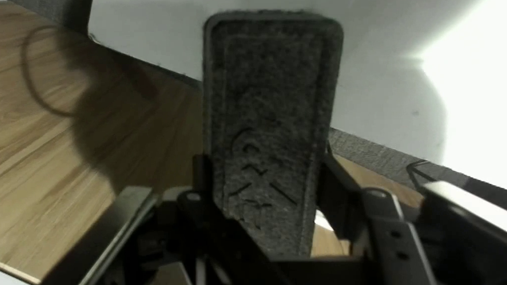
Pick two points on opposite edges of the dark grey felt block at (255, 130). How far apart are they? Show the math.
Actual size ≈ 5.3 cm
Edges: (203, 126), (327, 137)
Size in pixels = √((327 − 203)² + (137 − 126)²) = 124 px
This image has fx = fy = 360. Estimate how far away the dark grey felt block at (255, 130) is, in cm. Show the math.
Depth = focal length × actual size ÷ size in pixels = 360 × 5.3 ÷ 124 = 15.4 cm
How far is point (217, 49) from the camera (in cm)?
14.7
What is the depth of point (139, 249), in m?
0.11
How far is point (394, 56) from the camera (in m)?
0.20
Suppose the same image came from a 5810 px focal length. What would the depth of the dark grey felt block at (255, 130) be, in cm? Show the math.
Depth = focal length × actual size ÷ size in pixels = 5810 × 5.3 ÷ 124 = 248.3 cm
